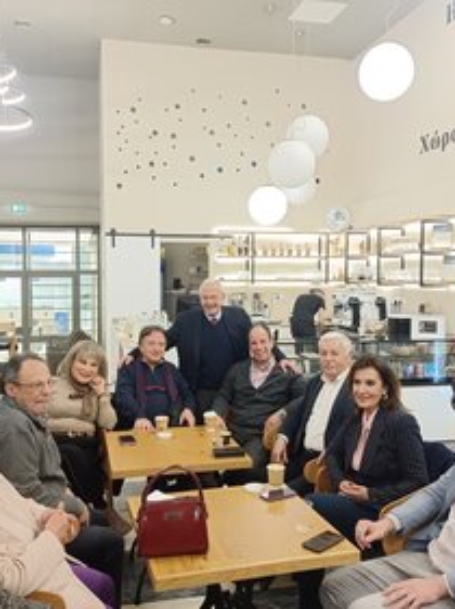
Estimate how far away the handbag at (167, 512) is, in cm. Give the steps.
Edges: (171, 466), (171, 556)
Physical span across the line of sight ≈ 31.0 cm
Span in pixels = 556 - 466 = 90 px
Focal length ≈ 590 px
Depth = focal length × physical span / span in pixels = 590 × 31.0 / 90 = 203.2 cm
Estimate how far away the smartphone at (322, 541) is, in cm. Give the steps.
Edges: (306, 550), (339, 534)
Physical span across the line of sight ≈ 13.0 cm
Span in pixels = √((339 - 306)² + (550 - 534)²) = 37 px
Depth = focal length × physical span / span in pixels = 590 × 13.0 / 37 = 207.3 cm
